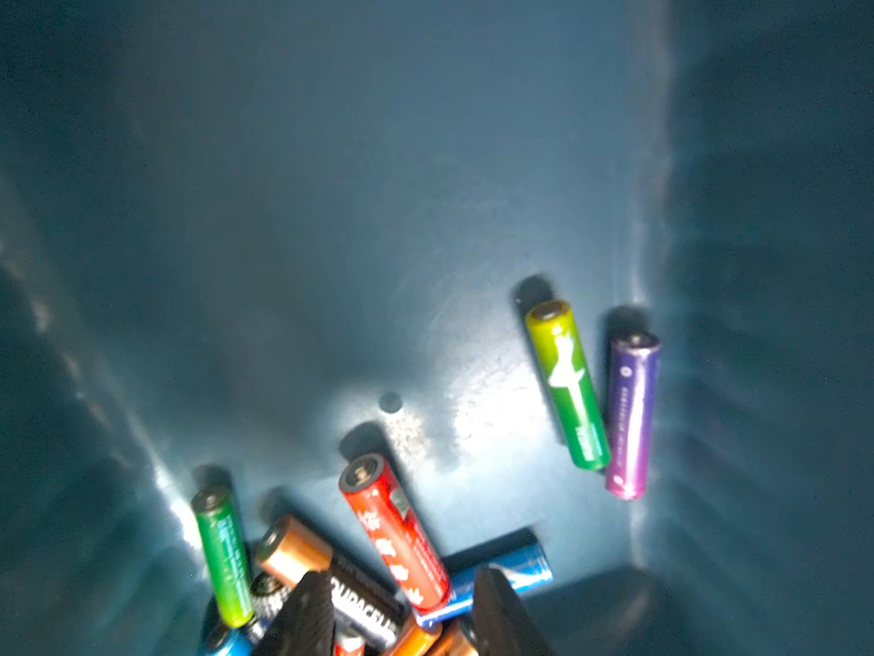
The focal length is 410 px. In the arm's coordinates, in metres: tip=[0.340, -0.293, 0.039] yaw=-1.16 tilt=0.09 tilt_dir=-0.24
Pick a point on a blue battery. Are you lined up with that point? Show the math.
Blue battery: at (523, 564)
Going straight down, the gripper lands at: (405, 540)
Offset right in the image ≈ 0.036 m
Offset up in the image ≈ -0.018 m
Image right, in the arm's axes = (cos(yaw), sin(yaw)) = (cos(-1.16), sin(-1.16)) = (0.399, -0.917)
Image up, in the arm's axes = (-sin(yaw), cos(yaw)) = (0.917, 0.399)
Move = offset right × image right + offset up × image up = 0.036 × (0.399, -0.917) + (-0.018) × (0.917, 0.399) = (-0.002, -0.040) m
Target = tip + move = (0.340, -0.293) + (-0.002, -0.040) = (0.338, -0.333) m
Distance to move = √((-0.002)² + (-0.040)²) = 0.040 m
Lined up (within 0.02 m)? 0.040 ≥ 0.02, so no
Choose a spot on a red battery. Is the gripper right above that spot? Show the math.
Red battery: at (370, 486)
Going straight down, the gripper lands at: (405, 540)
Offset right in the image ≈ -0.008 m
Offset up in the image ≈ 0.016 m
Image right, in the arm's axes = (cos(yaw), sin(yaw)) = (cos(-1.16), sin(-1.16)) = (0.399, -0.917)
Image up, in the arm's axes = (-sin(yaw), cos(yaw)) = (0.917, 0.399)
Move = offset right × image right + offset up × image up = -0.008 × (0.399, -0.917) + 0.016 × (0.917, 0.399) = (0.011, 0.014) m
Target = tip + move = (0.340, -0.293) + (0.011, 0.014) = (0.351, -0.279) m
Distance to move = √(0.011² + 0.014²) = 0.018 m
Lined up (within 0.02 m)? 0.018 < 0.02, so yes
